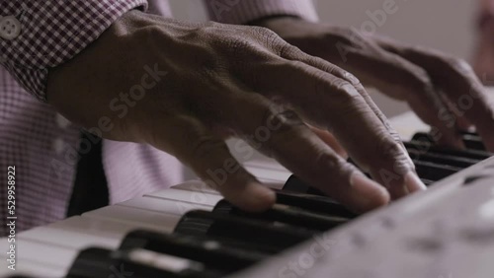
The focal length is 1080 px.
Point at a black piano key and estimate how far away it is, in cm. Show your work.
Position in the image: (193, 248)
Edges: (123, 239), (264, 258)
Size in the image = sqrt((264 - 123)^2 + (258 - 239)^2) = 142 px
True size: about 6.0 cm
Depth = focal length * true size / size in the image = 1080 * 6.0 / 142 = 45.6 cm
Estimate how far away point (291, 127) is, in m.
0.53
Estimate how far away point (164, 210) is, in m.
0.56
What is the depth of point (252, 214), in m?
0.52
